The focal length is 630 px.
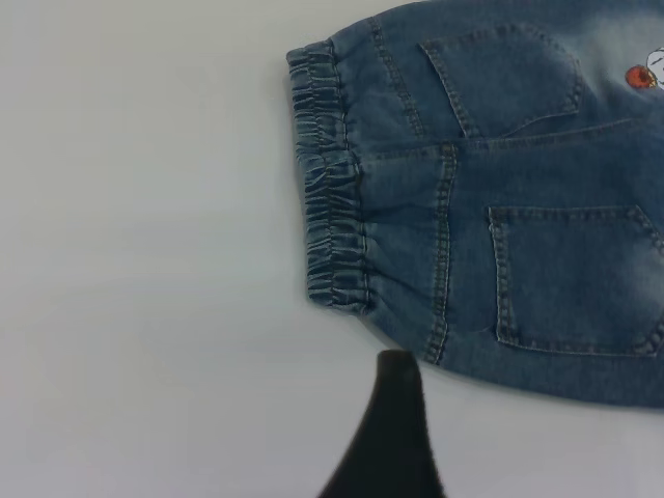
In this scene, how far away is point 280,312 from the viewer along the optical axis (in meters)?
0.449

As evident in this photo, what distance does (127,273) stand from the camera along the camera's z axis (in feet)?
1.492

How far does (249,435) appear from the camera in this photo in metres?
0.407

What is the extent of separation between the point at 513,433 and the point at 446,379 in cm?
5.4

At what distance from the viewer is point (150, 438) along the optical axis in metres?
0.401

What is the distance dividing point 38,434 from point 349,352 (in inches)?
7.92

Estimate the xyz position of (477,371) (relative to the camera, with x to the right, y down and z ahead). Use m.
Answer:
(0.092, 0.076, 0.421)

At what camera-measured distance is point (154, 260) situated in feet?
1.512

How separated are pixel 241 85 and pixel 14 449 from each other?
326 millimetres

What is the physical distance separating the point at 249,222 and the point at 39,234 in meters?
0.150

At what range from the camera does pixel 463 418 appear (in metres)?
0.422

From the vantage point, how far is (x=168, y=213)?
1.579 feet

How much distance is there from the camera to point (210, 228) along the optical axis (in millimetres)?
477

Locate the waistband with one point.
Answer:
(333, 197)

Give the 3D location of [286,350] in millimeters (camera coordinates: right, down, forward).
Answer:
(-36, 64, 436)
